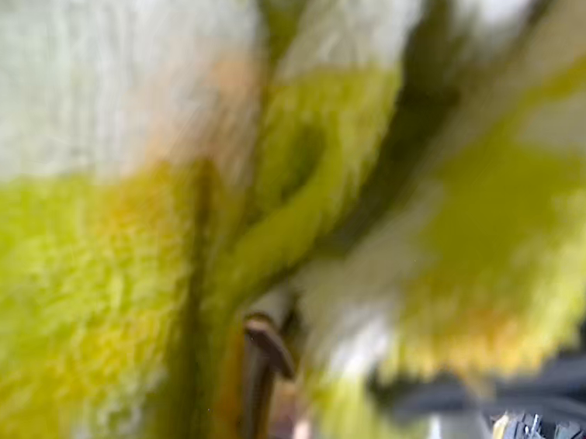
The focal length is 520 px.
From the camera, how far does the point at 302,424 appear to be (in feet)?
0.227

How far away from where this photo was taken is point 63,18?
0.148 feet

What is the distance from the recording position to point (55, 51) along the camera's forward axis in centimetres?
4.5

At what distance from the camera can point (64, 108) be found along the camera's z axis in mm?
48

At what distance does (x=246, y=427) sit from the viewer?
0.069m

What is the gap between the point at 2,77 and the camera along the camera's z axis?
0.140ft
